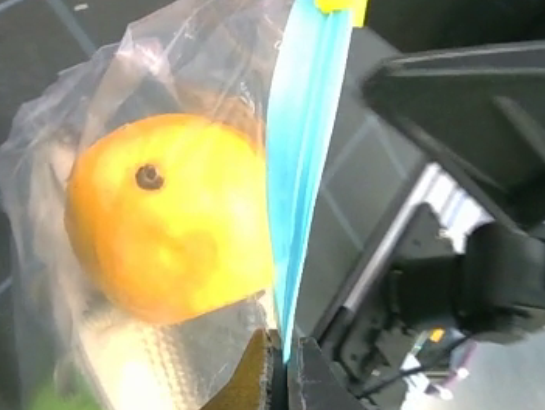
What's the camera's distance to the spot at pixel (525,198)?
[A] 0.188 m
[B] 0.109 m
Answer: A
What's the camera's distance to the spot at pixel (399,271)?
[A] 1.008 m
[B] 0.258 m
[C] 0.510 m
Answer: C
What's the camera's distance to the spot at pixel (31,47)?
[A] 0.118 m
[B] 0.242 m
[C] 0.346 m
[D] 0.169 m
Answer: C
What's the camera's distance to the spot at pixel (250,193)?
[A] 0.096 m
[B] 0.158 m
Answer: B
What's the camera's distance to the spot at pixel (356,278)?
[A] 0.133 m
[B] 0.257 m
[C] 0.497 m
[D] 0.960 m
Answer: C
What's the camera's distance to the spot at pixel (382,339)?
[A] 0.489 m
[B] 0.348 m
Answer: A
